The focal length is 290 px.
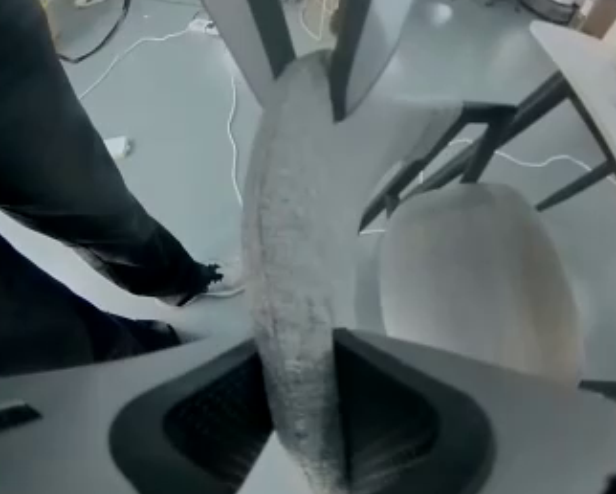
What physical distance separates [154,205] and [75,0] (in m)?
2.239

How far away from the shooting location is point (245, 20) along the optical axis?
9.2 cm

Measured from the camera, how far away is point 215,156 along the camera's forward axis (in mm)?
986

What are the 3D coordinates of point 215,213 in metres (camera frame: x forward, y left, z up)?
(0.926, 0.310, 0.105)

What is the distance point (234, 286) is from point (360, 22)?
815 mm

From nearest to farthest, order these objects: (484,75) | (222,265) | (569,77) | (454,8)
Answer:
1. (569,77)
2. (222,265)
3. (484,75)
4. (454,8)

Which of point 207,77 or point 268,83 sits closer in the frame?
point 268,83

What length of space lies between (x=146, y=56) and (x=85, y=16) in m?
1.014

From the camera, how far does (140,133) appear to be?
999mm

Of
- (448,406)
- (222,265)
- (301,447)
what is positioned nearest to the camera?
(448,406)

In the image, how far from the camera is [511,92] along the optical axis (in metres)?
1.311

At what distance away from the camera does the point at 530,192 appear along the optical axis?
1.035 meters

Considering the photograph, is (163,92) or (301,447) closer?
(301,447)

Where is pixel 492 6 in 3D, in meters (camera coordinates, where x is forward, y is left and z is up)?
(1.704, -1.690, 2.068)

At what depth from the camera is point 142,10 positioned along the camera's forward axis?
4.322 ft

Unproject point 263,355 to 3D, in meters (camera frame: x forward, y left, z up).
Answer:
(0.090, 0.014, -0.034)

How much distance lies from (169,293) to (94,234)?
0.376 metres

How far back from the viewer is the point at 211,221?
3.007 ft

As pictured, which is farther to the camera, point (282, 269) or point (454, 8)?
point (454, 8)

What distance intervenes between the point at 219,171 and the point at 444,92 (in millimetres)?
1227

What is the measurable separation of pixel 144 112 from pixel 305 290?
130.5 centimetres

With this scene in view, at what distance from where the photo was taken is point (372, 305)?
0.898 m

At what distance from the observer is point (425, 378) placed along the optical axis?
2.72 inches
